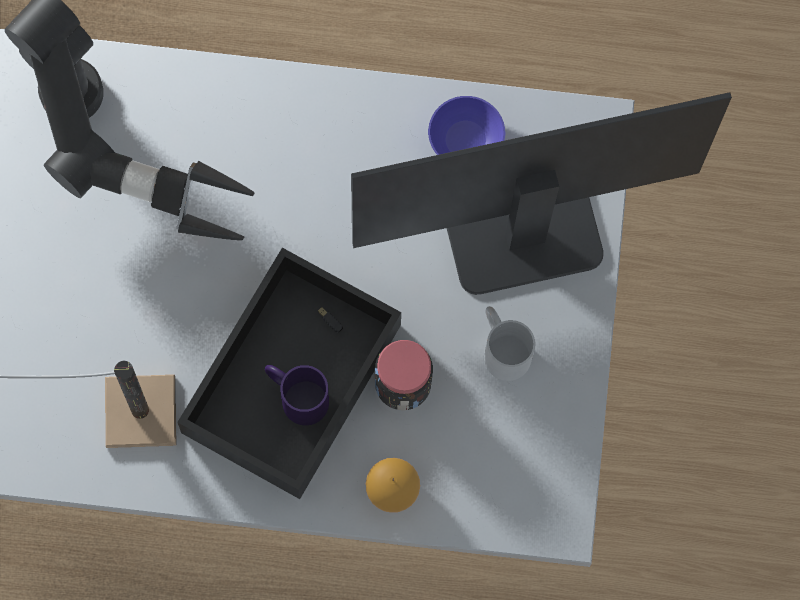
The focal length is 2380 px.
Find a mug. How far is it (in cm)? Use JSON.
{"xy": [302, 393], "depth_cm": 348.8}
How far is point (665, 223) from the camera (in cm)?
450.5
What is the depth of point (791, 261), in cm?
448.9
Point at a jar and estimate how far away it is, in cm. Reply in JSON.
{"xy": [403, 375], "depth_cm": 339.0}
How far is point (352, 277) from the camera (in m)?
3.544
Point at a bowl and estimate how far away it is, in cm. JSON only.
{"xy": [464, 125], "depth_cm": 360.6}
